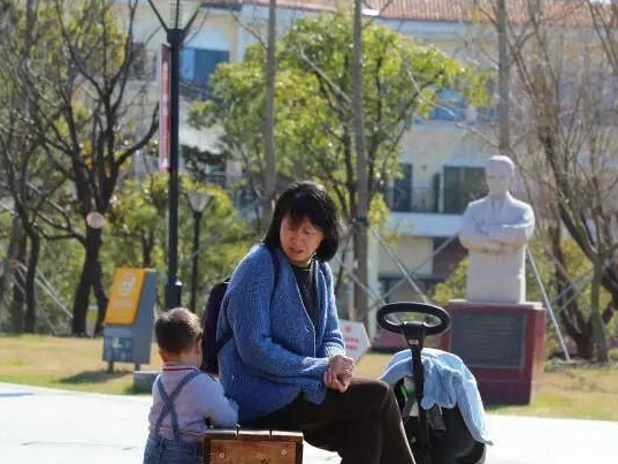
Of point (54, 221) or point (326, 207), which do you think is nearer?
point (326, 207)

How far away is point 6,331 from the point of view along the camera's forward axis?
36.1 meters

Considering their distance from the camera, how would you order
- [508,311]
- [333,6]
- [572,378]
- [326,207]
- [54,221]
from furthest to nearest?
1. [333,6]
2. [54,221]
3. [572,378]
4. [508,311]
5. [326,207]

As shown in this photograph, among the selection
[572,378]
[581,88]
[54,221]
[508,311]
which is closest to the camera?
[508,311]

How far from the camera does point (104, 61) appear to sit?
122ft

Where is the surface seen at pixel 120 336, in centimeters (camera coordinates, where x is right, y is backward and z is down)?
(-218, -2174, 121)

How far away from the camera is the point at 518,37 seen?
31.6 metres

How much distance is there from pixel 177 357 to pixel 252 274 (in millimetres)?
461

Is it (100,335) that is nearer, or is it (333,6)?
(100,335)

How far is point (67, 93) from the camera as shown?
121 ft

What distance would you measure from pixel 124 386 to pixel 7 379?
1420 mm

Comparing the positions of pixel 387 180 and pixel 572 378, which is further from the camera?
pixel 387 180

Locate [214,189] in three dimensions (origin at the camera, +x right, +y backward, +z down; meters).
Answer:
(-2.28, -45.32, -1.03)

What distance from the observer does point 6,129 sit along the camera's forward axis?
123 ft

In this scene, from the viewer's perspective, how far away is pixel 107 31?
3798cm

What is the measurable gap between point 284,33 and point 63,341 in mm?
16039

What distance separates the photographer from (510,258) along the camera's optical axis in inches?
785

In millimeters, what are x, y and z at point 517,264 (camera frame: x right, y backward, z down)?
(2235, -20049, 346)

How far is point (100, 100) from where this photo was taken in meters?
37.1

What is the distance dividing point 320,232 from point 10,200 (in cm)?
4067

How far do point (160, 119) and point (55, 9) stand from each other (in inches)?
675

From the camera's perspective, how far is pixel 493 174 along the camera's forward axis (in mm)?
19830

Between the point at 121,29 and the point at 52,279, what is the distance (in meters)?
7.66
